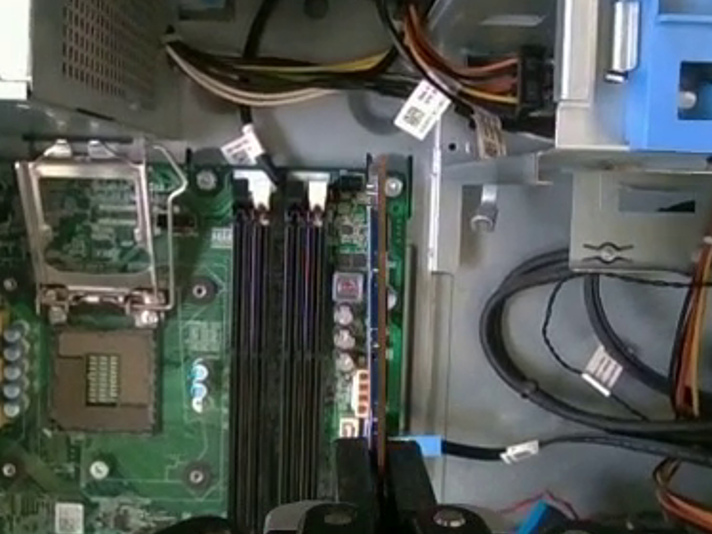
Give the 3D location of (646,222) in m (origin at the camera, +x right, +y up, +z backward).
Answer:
(0.098, 0.015, -0.257)

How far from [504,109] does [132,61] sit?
0.130 metres

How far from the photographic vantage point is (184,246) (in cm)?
29.4

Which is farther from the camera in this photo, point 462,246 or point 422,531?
point 462,246

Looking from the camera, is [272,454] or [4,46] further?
[272,454]

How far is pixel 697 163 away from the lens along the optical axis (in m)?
0.163

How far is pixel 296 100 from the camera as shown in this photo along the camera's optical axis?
0.294 m

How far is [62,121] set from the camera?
0.665 feet

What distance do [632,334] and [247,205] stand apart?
165 millimetres

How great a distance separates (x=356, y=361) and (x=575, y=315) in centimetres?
9.5

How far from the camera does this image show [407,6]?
242mm

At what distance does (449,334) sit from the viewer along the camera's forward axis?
1.040 ft

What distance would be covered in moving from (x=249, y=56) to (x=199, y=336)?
11.2 centimetres

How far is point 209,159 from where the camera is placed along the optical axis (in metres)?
0.300

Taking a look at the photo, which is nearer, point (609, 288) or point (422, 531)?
point (422, 531)

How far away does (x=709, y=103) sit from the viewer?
0.473 feet

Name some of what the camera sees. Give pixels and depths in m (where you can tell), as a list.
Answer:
- processor socket (100,378): 0.298 m
- loose cables (607,332)

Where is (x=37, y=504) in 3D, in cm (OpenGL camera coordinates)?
(-12.9, -9.6, -30.4)
